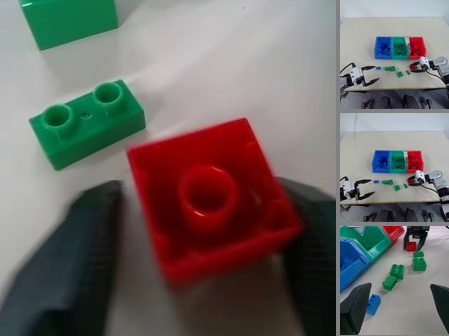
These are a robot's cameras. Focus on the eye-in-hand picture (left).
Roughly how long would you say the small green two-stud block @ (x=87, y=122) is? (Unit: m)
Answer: Roughly 0.031 meters at its longest.
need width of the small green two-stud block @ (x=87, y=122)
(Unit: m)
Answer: My estimate is 0.017 meters.
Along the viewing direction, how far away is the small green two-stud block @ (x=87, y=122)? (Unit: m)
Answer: About 0.106 meters.
